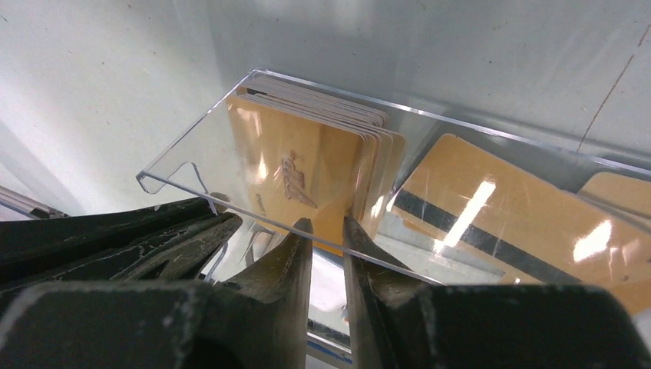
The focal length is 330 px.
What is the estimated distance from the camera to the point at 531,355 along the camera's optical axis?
0.100 feet

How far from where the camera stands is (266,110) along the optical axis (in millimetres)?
117

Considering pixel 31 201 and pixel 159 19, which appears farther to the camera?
pixel 31 201

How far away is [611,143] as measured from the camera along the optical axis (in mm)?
99

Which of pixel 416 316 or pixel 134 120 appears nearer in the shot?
pixel 416 316

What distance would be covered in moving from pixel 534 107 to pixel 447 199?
51mm

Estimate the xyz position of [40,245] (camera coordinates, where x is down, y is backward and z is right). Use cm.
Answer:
(1.8, -10.1, -8.9)

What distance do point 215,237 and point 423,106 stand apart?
9.9 centimetres

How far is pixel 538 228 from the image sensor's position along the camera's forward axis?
0.432ft

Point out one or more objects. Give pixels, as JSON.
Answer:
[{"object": "clear plastic box", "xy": [192, 165]}]

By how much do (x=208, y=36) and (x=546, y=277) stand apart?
180mm

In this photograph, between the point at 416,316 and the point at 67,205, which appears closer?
the point at 416,316

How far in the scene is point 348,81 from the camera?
0.12 meters

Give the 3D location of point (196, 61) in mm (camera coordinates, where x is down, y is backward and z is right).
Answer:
(-53, -139, -56)

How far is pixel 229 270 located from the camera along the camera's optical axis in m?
0.31

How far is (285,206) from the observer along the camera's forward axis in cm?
15.7

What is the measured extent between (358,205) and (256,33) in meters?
0.08

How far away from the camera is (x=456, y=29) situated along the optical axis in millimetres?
92
